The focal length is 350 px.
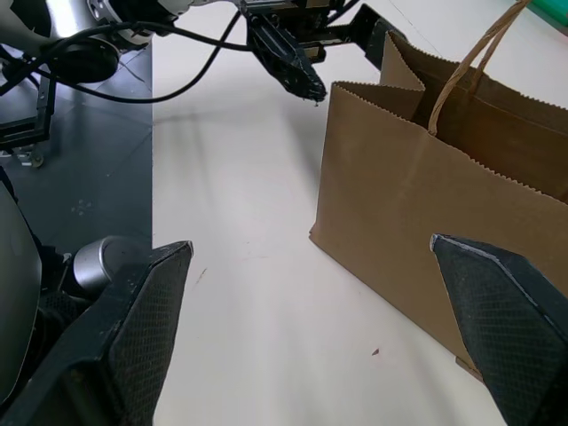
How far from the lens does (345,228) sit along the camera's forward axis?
24.5cm

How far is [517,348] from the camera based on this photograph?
0.066m

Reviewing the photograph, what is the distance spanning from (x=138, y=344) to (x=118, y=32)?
0.330 meters

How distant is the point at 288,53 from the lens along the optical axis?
0.716 ft

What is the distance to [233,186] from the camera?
1.091ft

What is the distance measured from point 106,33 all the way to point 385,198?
11.20 inches

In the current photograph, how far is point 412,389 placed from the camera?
230 millimetres

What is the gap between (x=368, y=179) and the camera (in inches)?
7.92

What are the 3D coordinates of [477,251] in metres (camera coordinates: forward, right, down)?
(0.081, 0.046, 0.009)

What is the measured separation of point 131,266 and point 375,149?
143 mm

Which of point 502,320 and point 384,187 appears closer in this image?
point 502,320

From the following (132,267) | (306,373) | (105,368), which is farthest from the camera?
(306,373)

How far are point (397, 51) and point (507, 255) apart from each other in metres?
0.181

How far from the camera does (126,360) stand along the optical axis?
6.1cm

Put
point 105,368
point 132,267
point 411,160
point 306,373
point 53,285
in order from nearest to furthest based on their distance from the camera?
point 105,368 < point 132,267 < point 411,160 < point 306,373 < point 53,285

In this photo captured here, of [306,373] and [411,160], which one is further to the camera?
[306,373]

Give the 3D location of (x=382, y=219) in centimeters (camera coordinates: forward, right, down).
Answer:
(21.1, 6.2, 0.4)

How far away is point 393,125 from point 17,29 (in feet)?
1.044

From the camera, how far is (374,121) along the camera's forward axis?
0.175 m

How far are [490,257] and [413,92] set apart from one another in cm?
14.7

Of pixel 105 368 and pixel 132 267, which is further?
pixel 132 267

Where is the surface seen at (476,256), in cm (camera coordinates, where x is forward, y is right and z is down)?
(8.1, 4.6, 1.0)

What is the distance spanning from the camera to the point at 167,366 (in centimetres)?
8.1
